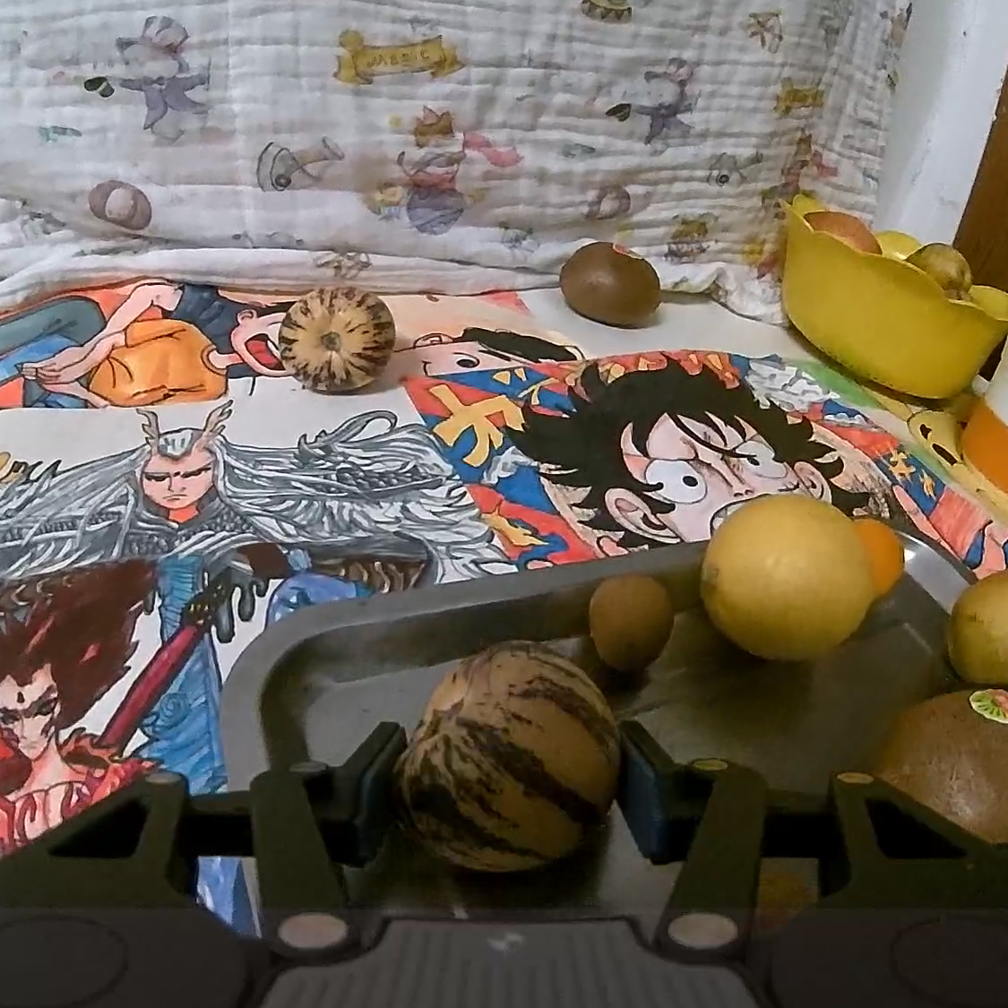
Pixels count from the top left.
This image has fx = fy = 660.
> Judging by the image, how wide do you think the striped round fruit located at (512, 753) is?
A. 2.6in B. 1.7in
B. 1.7in
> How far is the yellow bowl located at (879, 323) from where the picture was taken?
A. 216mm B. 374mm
B. 374mm
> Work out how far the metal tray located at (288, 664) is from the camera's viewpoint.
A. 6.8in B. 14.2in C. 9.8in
A. 6.8in
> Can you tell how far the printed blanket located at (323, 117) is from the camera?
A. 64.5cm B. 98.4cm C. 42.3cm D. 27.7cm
D. 27.7cm
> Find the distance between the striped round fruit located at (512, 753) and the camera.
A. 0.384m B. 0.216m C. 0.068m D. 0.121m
D. 0.121m
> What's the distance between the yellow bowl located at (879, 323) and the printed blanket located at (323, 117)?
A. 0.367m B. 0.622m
A. 0.367m
